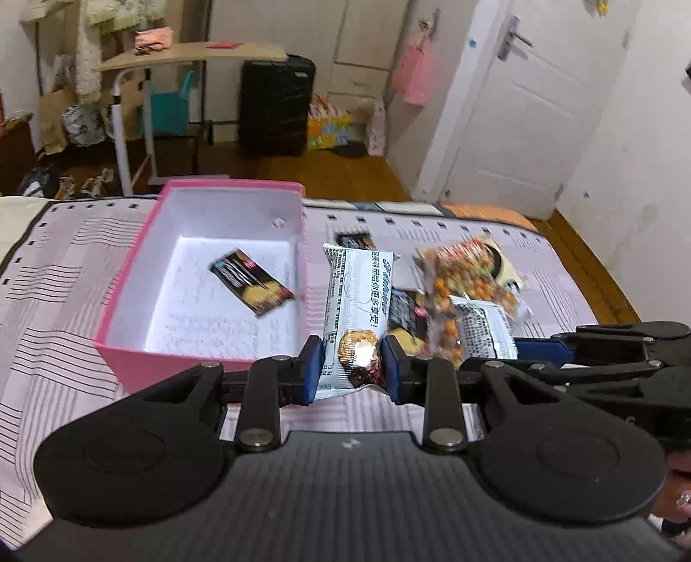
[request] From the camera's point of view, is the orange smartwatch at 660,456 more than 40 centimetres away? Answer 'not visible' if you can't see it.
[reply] not visible
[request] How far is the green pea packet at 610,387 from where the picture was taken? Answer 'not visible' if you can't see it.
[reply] not visible
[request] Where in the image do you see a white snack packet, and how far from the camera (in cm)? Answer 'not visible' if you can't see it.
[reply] 357,303, 15.3 centimetres
